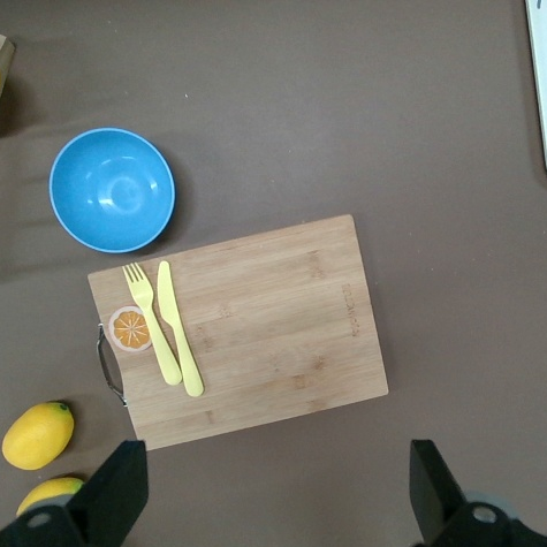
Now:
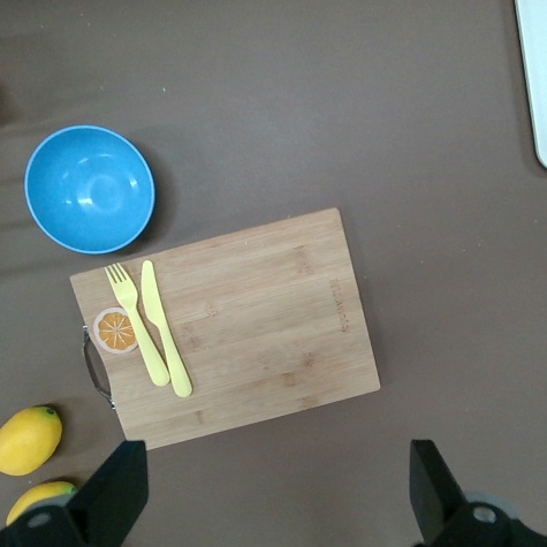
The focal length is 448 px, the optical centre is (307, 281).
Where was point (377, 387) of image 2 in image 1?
[385, 392]
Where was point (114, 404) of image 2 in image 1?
[126, 402]
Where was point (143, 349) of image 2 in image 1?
[157, 348]
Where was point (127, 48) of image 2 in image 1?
[152, 55]
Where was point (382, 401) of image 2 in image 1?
[390, 406]
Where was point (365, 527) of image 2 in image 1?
[369, 532]
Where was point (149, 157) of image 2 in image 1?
[170, 160]
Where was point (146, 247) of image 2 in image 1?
[164, 247]
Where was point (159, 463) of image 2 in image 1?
[168, 461]
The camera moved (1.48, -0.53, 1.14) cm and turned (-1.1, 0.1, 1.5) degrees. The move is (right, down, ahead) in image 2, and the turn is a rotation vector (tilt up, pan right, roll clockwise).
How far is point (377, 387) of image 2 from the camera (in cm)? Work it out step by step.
Same point in image 1: (385, 392)
Lens distortion: small
Without the rotation = (385, 392) rotated by (1.1, -0.1, -1.5) degrees = (387, 381)
Disparity in x = 387 - 377 = 10 px
Pixels from centre = 387 - 307 = 80 px
Depth = (focal length · move right - pixels from centre · move ahead) / disparity = (448 · 1.48 - 80 · 1.14) / 10 = (663.04 - 91.2) / 10 = 571.84 / 10 = 57.2 cm
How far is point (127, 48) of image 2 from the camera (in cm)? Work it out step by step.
Same point in image 1: (152, 55)
Lens distortion: small
Without the rotation = (152, 55) rotated by (1.1, -0.1, -1.5) degrees = (144, 48)
Disparity in x = 144 - 127 = 17 px
Pixels from centre = 144 - 307 = -163 px
Depth = (focal length · move right - pixels from centre · move ahead) / disparity = (448 · 1.48 - (-163) · 1.14) / 17 = (663.04 - (-185.82)) / 17 = 848.86 / 17 = 49.9 cm
